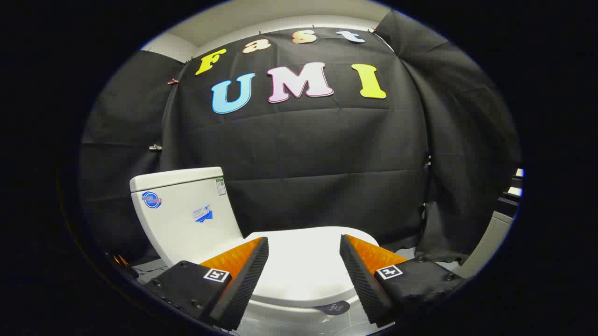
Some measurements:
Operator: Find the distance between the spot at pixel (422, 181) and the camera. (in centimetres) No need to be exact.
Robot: 71
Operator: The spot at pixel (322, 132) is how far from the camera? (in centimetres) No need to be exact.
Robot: 74
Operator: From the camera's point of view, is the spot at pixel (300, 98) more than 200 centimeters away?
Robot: nope
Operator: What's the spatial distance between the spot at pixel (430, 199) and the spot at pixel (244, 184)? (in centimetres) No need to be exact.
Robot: 112
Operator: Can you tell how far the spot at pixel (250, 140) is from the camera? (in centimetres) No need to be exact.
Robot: 77
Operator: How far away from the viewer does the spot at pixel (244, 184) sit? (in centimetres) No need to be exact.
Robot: 79
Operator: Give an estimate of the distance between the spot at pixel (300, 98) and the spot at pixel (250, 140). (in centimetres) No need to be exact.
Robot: 38
